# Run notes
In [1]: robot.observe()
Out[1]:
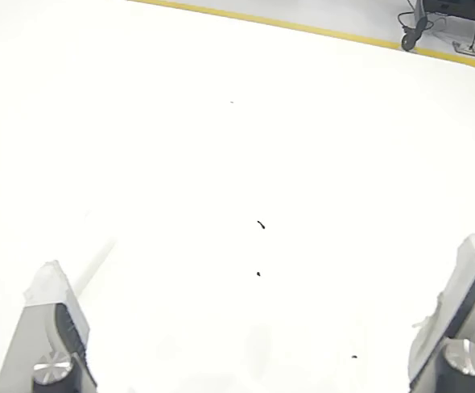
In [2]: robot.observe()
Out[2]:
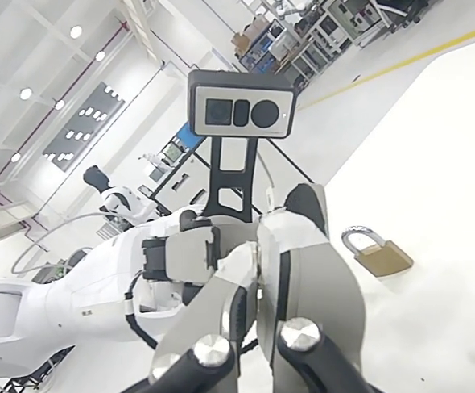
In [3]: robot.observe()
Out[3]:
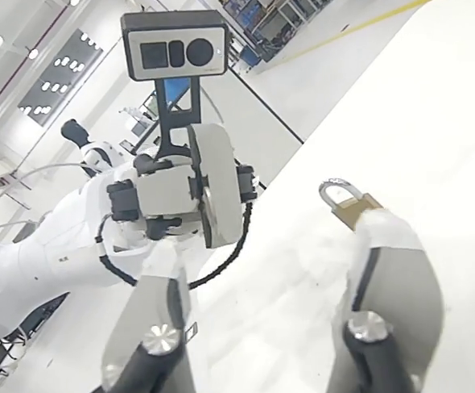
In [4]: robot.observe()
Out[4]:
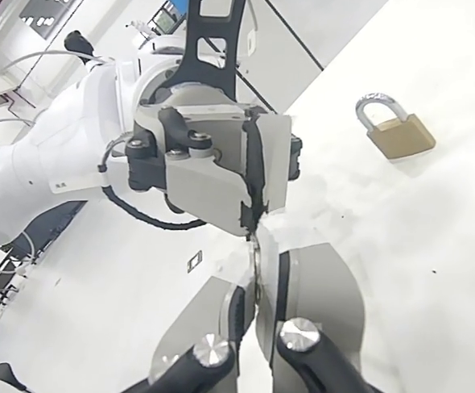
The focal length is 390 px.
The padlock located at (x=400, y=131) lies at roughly 32.3 centimeters from the camera.
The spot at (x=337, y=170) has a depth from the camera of 39.6 centimeters.
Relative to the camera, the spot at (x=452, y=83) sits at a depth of 34.7 centimeters.
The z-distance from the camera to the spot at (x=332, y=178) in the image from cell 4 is 39.5 centimeters.
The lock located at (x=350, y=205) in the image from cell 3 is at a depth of 37.8 centimeters.
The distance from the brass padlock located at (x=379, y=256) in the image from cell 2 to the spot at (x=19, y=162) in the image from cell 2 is 690.0 centimeters.
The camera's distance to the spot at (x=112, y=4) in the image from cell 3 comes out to 609.4 centimeters.
